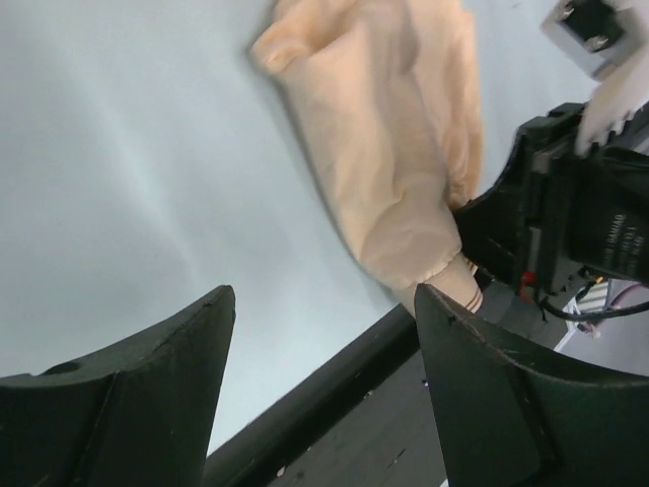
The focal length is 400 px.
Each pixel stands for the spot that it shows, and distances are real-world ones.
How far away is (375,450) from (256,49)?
27.6cm

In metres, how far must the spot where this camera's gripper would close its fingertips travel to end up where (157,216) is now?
0.103

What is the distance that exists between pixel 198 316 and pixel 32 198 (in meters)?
0.119

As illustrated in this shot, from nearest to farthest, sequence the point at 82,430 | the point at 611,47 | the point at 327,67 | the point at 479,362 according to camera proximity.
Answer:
the point at 82,430
the point at 479,362
the point at 611,47
the point at 327,67

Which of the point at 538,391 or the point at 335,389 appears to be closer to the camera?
the point at 538,391

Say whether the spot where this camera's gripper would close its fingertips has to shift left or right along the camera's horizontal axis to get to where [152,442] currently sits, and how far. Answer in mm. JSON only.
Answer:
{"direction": "left", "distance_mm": 34}

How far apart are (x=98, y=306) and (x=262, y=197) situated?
0.100 meters

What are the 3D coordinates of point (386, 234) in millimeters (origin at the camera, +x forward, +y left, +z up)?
(259, -38, 8)

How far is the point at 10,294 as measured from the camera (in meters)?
0.169

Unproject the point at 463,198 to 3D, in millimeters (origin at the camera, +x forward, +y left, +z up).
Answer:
(295, -101, 36)

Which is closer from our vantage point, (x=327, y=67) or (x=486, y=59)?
(x=327, y=67)

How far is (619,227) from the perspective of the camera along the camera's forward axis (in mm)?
182

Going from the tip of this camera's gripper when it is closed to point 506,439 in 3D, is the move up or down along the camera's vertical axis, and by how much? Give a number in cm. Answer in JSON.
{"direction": "down", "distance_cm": 1.9}

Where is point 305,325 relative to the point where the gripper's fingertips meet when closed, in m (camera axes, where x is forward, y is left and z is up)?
(0.102, 0.012, -0.032)

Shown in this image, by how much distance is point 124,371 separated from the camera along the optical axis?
71 millimetres

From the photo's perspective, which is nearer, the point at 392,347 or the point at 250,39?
the point at 250,39

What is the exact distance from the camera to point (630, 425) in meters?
0.048

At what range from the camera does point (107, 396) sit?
0.065 meters

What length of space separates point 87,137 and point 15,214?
4.5 cm

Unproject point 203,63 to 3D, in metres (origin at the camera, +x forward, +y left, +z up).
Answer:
(0.206, 0.065, 0.096)

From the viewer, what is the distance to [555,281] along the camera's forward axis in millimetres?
209

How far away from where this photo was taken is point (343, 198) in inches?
9.69

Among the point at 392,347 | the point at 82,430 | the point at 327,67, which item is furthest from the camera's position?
the point at 392,347

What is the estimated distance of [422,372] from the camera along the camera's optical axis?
30.7 centimetres

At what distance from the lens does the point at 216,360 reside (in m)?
0.125

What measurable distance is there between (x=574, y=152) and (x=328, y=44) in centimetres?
14.5

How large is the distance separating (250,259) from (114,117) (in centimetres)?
9.8
